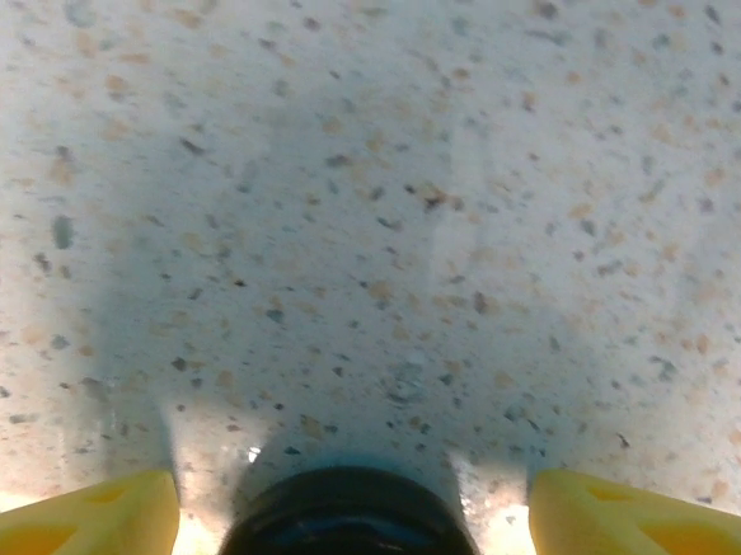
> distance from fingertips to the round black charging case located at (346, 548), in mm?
17 millimetres.
